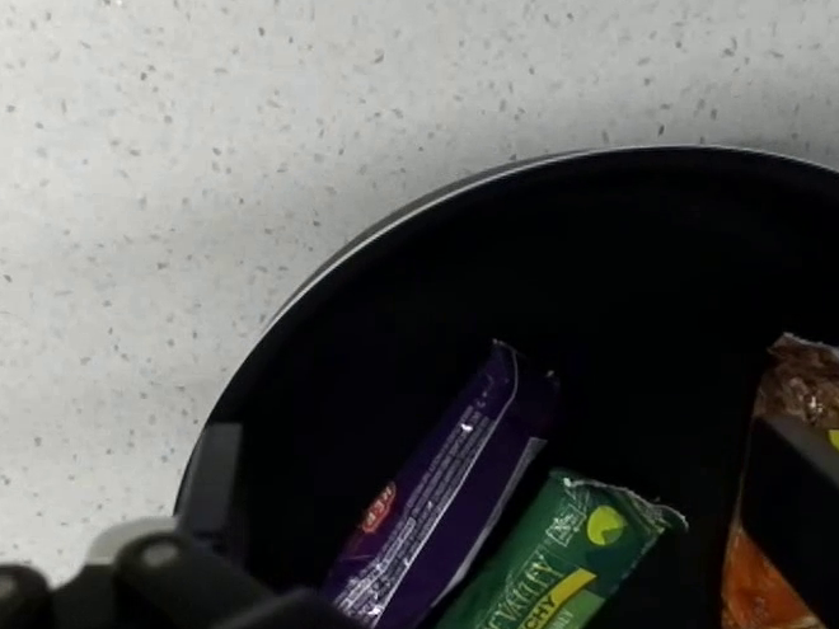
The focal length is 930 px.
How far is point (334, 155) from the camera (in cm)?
29.6
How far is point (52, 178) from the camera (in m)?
0.296
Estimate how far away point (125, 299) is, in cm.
31.2
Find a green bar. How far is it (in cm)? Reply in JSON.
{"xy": [556, 568], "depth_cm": 32.5}
